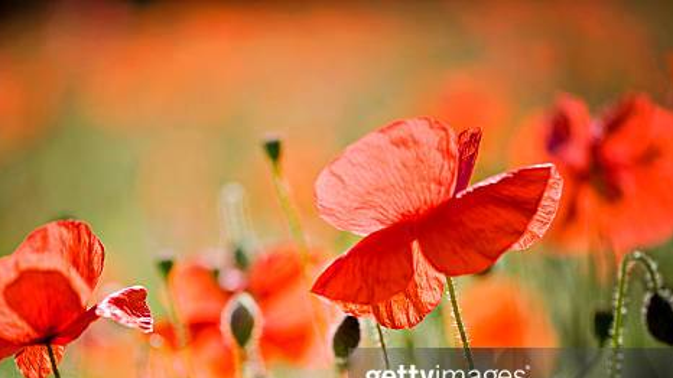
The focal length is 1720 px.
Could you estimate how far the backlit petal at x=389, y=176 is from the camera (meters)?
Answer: In this image, the depth of the backlit petal at x=389, y=176 is roughly 0.457 m.
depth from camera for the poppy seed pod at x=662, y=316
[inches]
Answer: The depth of the poppy seed pod at x=662, y=316 is 20.0 in.
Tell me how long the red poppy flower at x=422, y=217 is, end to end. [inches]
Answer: The actual length of the red poppy flower at x=422, y=217 is close to 2.8 in.
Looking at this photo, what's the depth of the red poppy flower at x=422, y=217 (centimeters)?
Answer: The camera sees the red poppy flower at x=422, y=217 at a depth of 46.8 cm.
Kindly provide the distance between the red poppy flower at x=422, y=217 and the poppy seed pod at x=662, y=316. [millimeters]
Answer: Between the red poppy flower at x=422, y=217 and the poppy seed pod at x=662, y=316, the distance is 90 mm.
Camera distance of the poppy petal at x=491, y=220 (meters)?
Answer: The poppy petal at x=491, y=220 lies at roughly 0.456 m from the camera.
